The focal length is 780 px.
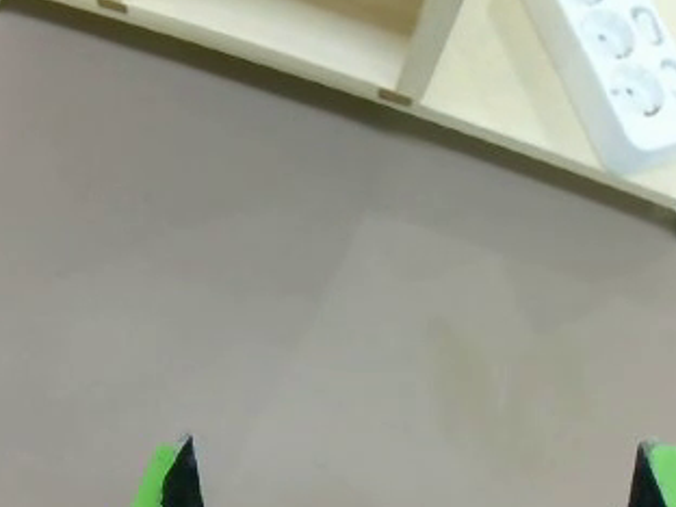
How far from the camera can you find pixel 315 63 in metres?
0.468

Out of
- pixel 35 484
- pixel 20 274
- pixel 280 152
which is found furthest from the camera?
pixel 280 152

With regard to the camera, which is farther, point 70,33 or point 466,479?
point 70,33

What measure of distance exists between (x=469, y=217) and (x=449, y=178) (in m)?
0.030

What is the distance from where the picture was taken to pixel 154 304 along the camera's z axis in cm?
48.8

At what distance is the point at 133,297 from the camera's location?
0.487 metres

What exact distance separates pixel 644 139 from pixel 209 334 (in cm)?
29.4

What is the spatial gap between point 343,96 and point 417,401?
8.40 inches

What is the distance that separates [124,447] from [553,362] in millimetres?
279

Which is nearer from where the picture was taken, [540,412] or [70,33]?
[540,412]

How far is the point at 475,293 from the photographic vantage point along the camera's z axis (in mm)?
508

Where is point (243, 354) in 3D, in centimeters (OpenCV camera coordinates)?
(-5.9, 6.2, 48.4)

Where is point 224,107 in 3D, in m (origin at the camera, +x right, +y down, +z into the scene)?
(-0.078, -0.099, 0.528)

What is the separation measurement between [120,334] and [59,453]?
3.32 inches

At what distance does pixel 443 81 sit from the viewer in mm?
493

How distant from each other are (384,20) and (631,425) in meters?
0.310

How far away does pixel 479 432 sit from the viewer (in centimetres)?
48.3

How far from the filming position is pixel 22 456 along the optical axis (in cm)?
45.3

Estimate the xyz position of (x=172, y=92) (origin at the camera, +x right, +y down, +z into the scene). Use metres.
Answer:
(-0.115, -0.111, 0.528)

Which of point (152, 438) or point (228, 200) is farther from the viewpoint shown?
point (228, 200)

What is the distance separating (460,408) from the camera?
487mm

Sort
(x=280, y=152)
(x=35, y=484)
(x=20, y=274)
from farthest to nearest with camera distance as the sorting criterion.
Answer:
(x=280, y=152) > (x=20, y=274) > (x=35, y=484)

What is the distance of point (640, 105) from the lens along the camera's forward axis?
0.456 m
